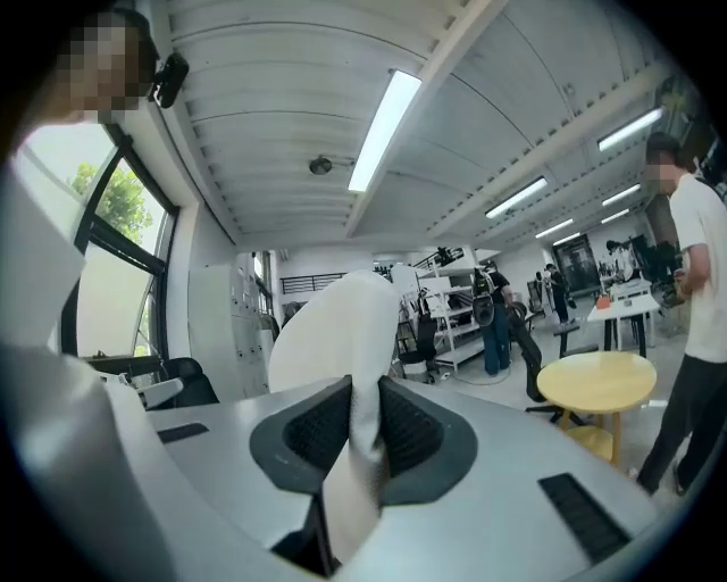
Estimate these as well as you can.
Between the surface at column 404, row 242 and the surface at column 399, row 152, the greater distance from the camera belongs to the surface at column 404, row 242.
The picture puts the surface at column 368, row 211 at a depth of 8.8 feet.
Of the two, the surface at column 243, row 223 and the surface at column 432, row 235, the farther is the surface at column 432, row 235.
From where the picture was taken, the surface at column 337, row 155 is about 5.0 feet away.
